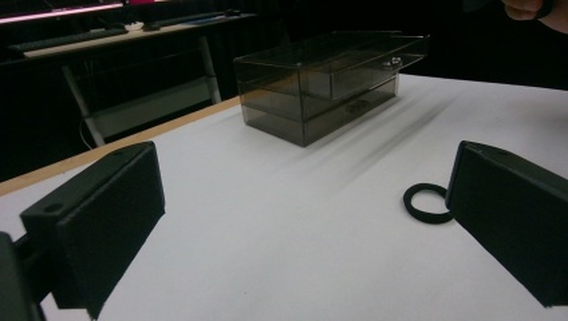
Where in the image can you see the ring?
[426, 202]

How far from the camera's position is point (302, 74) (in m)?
0.338

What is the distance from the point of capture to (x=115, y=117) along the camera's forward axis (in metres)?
1.569

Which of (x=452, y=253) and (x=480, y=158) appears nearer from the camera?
(x=480, y=158)

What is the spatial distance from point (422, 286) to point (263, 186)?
0.579ft

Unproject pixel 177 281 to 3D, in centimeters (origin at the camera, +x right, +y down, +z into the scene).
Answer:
(-8.0, 9.2, 21.8)

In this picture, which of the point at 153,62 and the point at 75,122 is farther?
the point at 153,62

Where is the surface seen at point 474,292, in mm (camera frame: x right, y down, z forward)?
(125, 86, 186)

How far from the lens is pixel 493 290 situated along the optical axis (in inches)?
7.30

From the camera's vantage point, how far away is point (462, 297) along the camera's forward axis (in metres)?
0.184

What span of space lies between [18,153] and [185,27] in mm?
999

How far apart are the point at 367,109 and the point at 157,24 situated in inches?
50.62

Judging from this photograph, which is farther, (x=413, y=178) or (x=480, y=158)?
(x=413, y=178)

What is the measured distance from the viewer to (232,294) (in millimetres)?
204

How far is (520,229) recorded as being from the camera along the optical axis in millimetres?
70

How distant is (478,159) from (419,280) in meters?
0.149

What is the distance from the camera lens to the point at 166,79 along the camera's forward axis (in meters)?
1.853

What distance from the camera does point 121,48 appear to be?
1099mm
